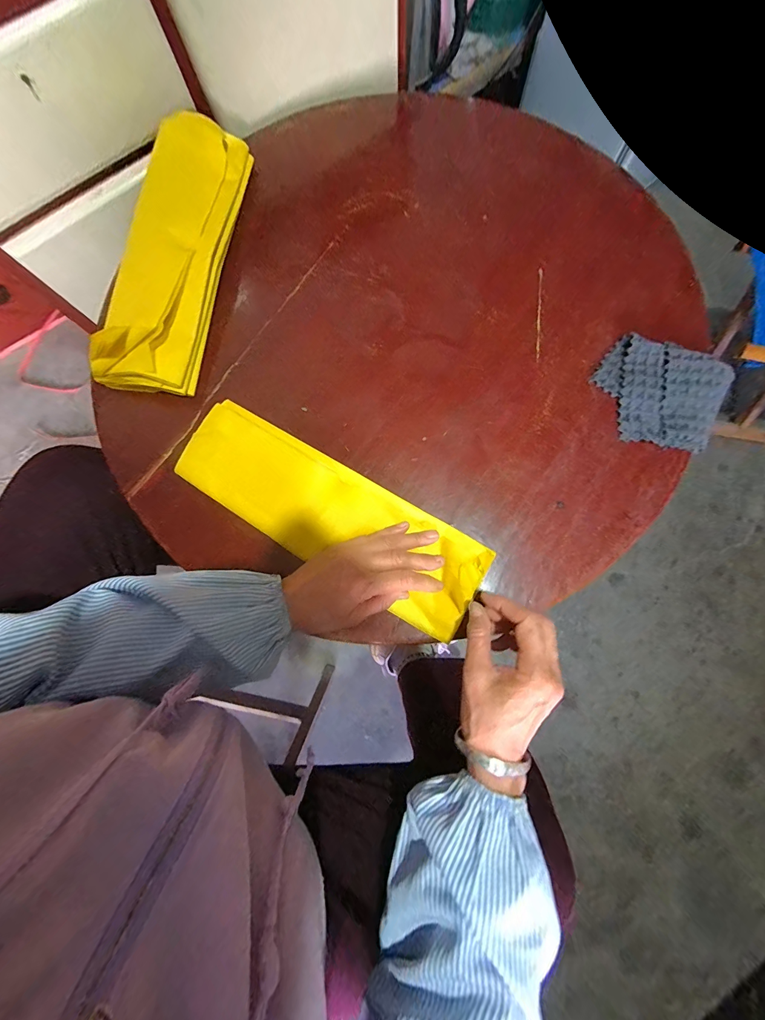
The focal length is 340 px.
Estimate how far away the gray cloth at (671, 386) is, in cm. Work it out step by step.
Opposite edges: (592, 376), (719, 413)
True span ≈ 15.0 cm
Span in the image = √((719 - 592)² + (413 - 376)²) = 132 px
Depth = focal length · true span / span in the image = 340 · 15.0 / 132 = 38.6 cm
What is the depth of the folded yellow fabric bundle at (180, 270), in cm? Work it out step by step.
Opposite edges: (207, 118), (135, 392)
True span ≈ 34.9 cm
Span in the image = √((207 - 135)² + (392 - 118)²) = 283 px
Depth = focal length · true span / span in the image = 340 · 34.9 / 283 = 41.9 cm
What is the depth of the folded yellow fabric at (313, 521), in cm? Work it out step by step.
Opposite edges: (193, 434), (472, 601)
True span ≈ 34.9 cm
Span in the image = √((472 - 193)² + (601 - 434)²) = 325 px
Depth = focal length · true span / span in the image = 340 · 34.9 / 325 = 36.5 cm
